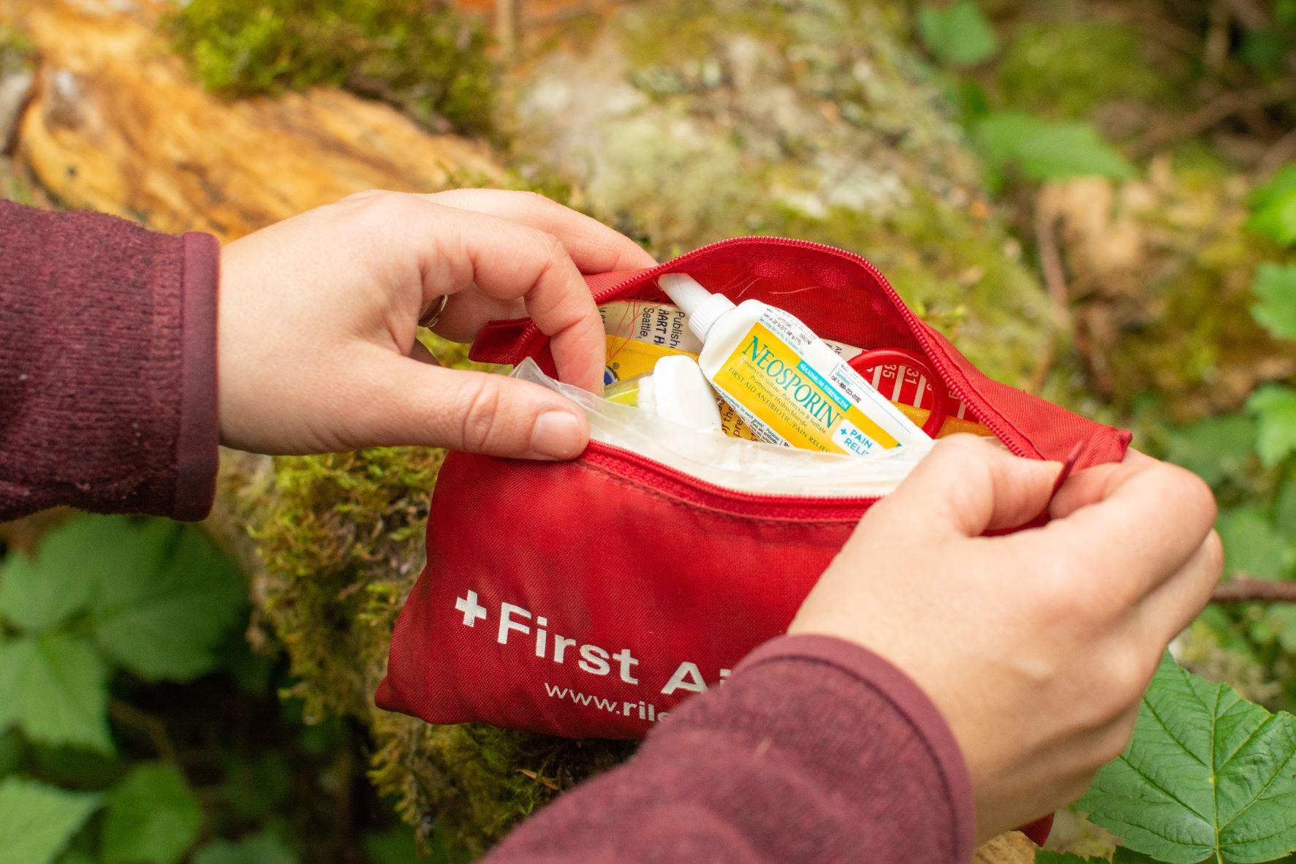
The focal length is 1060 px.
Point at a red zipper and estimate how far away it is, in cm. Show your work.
Location: (896, 302)
Endpoints: (628, 278), (1036, 454)
Apparent size = √((1036 − 628)² + (454 − 278)²) = 444 px
True size ≈ 11.4 cm
Distance = focal length × true size / apparent size = 1060 × 11.4 / 444 = 27.2 cm
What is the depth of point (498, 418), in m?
0.272
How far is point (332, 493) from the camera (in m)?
0.370
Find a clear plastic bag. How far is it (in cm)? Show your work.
Location: (734, 452)
Endpoints: (516, 375), (893, 487)
Apparent size = √((893 − 516)² + (487 − 375)²) = 393 px
True size ≈ 10.5 cm
Distance = focal length × true size / apparent size = 1060 × 10.5 / 393 = 28.3 cm
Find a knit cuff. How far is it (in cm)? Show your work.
Location: (197, 380)
Endpoints: (194, 520), (202, 235)
Apparent size = √((202 − 194)² + (520 − 235)²) = 285 px
True size ≈ 7.1 cm
Distance = focal length × true size / apparent size = 1060 × 7.1 / 285 = 26.4 cm
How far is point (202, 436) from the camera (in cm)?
26.6
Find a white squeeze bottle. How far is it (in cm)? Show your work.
Location: (787, 377)
Endpoints: (660, 283), (893, 447)
Apparent size = √((893 − 660)² + (447 − 283)²) = 285 px
True size ≈ 7.9 cm
Distance = focal length × true size / apparent size = 1060 × 7.9 / 285 = 29.4 cm
